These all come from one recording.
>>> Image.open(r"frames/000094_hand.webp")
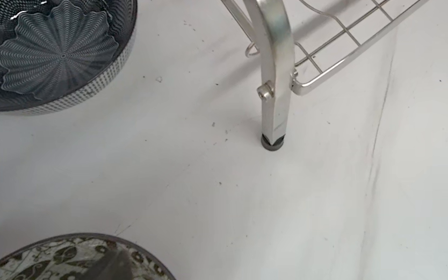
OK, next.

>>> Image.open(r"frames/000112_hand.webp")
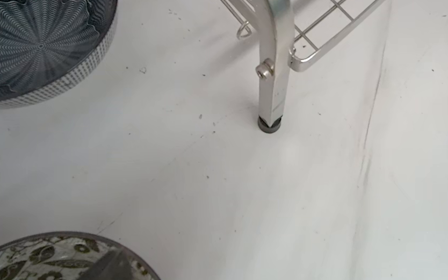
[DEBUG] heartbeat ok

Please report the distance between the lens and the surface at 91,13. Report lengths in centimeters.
The camera is 26.1 cm from the surface at 91,13.
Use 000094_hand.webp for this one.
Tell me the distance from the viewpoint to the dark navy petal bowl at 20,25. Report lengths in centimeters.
I'd estimate 27.8 cm.
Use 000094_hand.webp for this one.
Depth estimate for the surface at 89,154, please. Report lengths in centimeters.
Approximately 27.1 cm.
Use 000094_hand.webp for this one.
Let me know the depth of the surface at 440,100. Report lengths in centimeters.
It's 26.2 cm away.
